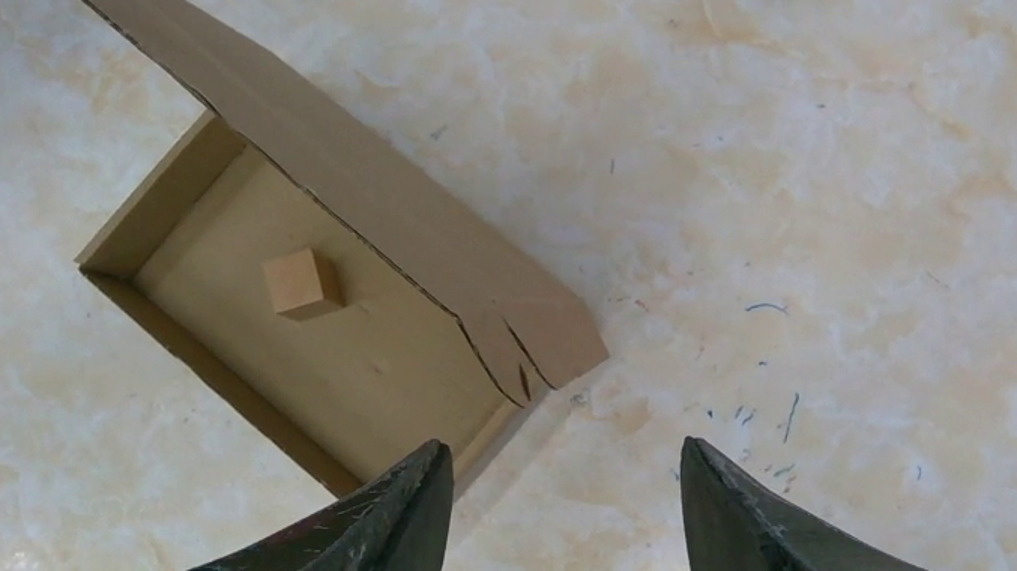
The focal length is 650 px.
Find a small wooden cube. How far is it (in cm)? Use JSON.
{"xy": [302, 278], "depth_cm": 29.8}
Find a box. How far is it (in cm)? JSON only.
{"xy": [341, 299], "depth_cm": 32.0}
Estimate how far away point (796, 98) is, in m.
0.328
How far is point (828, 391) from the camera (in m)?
0.314
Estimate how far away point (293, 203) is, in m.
0.328
